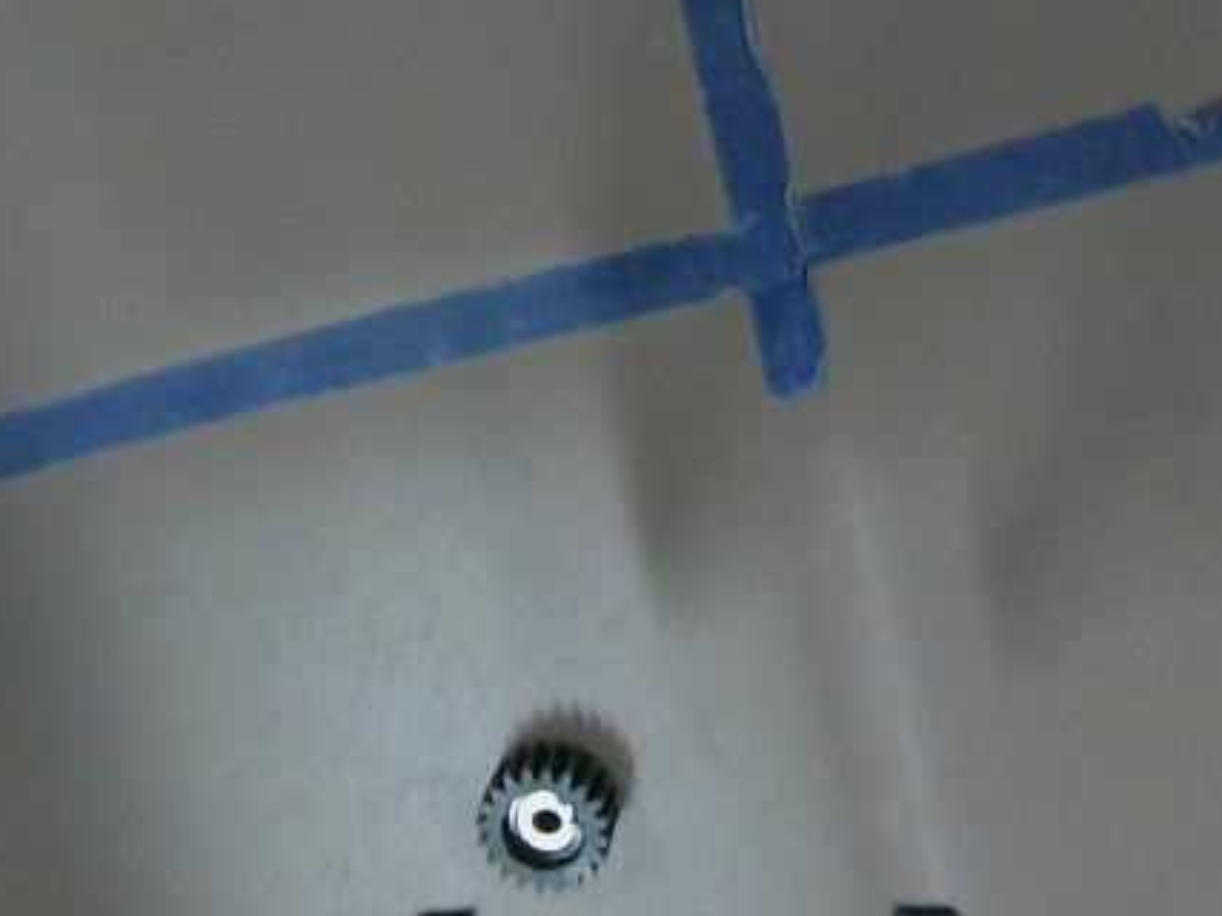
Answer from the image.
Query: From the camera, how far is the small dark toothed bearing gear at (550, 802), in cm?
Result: roughly 21.7 cm
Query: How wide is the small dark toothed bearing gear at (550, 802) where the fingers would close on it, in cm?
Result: roughly 2.1 cm
